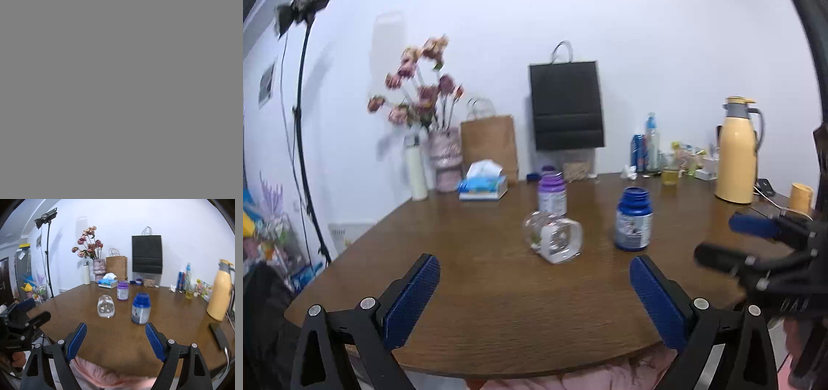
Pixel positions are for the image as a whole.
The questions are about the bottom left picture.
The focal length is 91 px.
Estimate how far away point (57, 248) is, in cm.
103.9
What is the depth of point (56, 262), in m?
1.139
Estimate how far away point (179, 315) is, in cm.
32.3
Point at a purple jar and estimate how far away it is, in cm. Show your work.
Pixel: (122, 290)
Endpoints: (122, 280), (122, 300)
Apparent size = 300 - 280 = 20 px
Real size ≈ 10.3 cm
Depth = focal length * real size / apparent size = 91 * 10.3 / 20 = 46.9 cm
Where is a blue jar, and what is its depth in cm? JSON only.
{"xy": [141, 308], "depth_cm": 26.8}
